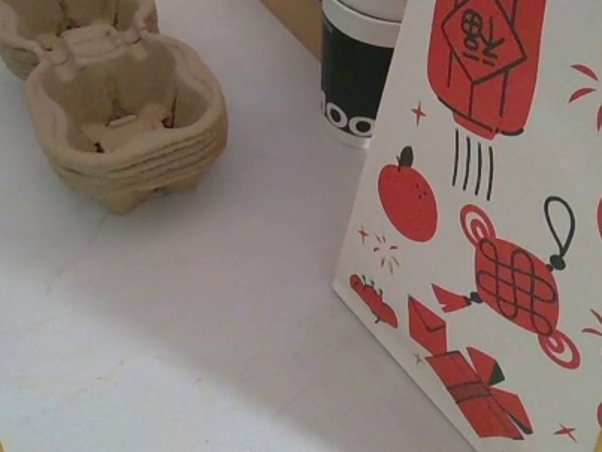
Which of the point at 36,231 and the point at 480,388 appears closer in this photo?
the point at 480,388

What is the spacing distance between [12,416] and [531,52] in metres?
0.278

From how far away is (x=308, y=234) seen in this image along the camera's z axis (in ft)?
1.210

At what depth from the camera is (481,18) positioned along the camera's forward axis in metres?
0.173

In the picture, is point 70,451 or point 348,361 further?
point 348,361

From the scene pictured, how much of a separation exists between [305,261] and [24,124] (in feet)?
0.743

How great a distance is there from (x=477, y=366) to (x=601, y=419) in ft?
0.188

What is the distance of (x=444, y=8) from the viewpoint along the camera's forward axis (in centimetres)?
18.5

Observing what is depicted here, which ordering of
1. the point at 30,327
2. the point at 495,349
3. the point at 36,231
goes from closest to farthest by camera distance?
the point at 495,349 → the point at 30,327 → the point at 36,231

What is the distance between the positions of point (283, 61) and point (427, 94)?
28.9 centimetres

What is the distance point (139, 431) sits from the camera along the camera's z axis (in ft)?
0.936

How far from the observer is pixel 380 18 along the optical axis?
332 mm

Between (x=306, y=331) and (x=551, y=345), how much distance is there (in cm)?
14.9

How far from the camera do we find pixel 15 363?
0.301 meters

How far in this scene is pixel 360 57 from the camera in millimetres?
357

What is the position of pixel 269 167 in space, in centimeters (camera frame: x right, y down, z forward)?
(-2.2, -4.0, 40.2)

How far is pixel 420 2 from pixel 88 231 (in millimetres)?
248

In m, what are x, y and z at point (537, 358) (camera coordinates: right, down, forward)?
(0.087, 0.049, 0.216)

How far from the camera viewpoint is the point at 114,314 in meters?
0.324

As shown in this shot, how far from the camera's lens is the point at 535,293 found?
20.1cm

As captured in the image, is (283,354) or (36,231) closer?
(283,354)

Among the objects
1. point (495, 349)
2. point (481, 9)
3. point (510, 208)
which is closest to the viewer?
point (481, 9)

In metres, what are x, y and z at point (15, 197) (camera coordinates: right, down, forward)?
(-0.182, -0.018, 0.370)
